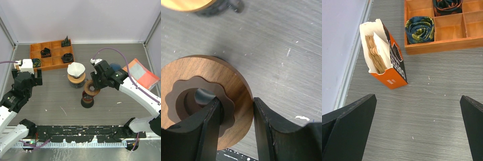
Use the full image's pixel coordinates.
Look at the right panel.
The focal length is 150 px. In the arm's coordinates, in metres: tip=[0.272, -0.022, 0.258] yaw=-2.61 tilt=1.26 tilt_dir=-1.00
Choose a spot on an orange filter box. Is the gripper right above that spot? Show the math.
Orange filter box: pixel (384, 55)
Where the gripper would land: (431, 123)
Error right in the image ≈ -0.092 m
Error up in the image ≈ 0.136 m
Image right, in the arm's axes = (cos(yaw), sin(yaw)) = (cos(-2.61), sin(-2.61)) = (-0.862, -0.507)
Image up, in the arm's axes = (-sin(yaw), cos(yaw)) = (0.507, -0.862)
Move = error right × image right + error up × image up = -0.092 × (-0.862, -0.507) + 0.136 × (0.507, -0.862) = (0.148, -0.071) m
New position = tip + move = (0.272, -0.022) + (0.148, -0.071) = (0.420, -0.093) m
Length of the move = √(0.148² + (-0.071)²) = 0.164 m
Lined up (within 0.02 m)? 0.164 ≥ 0.02, so no
